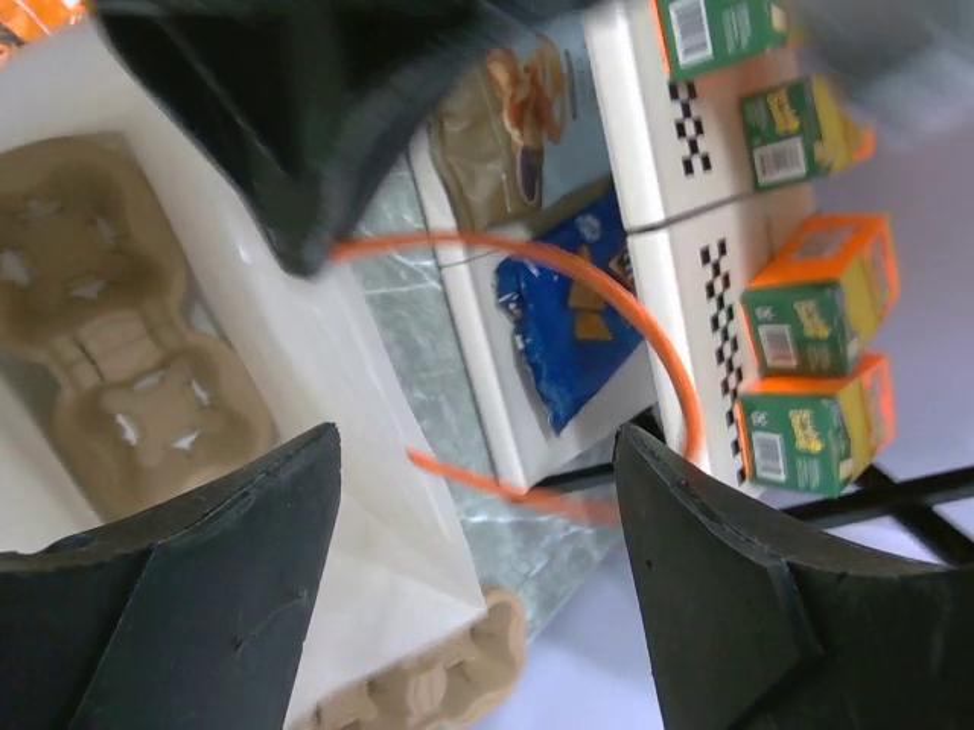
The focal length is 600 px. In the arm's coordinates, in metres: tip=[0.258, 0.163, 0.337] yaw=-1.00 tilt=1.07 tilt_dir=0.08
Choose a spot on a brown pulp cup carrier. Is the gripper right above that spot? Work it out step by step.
Brown pulp cup carrier: pixel (160, 411)
Where the gripper would land: (183, 394)
Error right in the picture ≈ -0.012 m
Error up in the picture ≈ -0.010 m
Picture right, in the arm's axes = (cos(yaw), sin(yaw)) = (cos(-1.00), sin(-1.00)) = (0.540, -0.841)
Picture up, in the arm's axes = (-sin(yaw), cos(yaw)) = (0.841, 0.540)
Move = error right · picture right + error up · picture up = -0.012 · (0.540, -0.841) + (-0.010) · (0.841, 0.540) = (-0.015, 0.005) m
Goal = tip + move = (0.258, 0.163) + (-0.015, 0.005) = (0.243, 0.168) m
Length of the move = √((-0.015)² + 0.005²) = 0.016 m
Lined up (within 0.02 m)? 0.016 < 0.02, so yes
